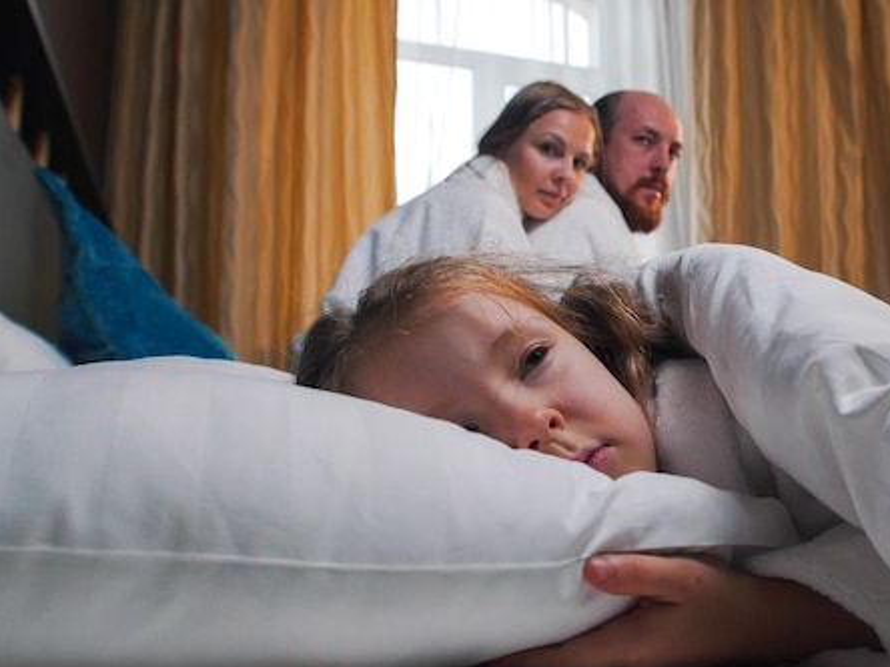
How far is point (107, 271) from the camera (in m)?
1.38
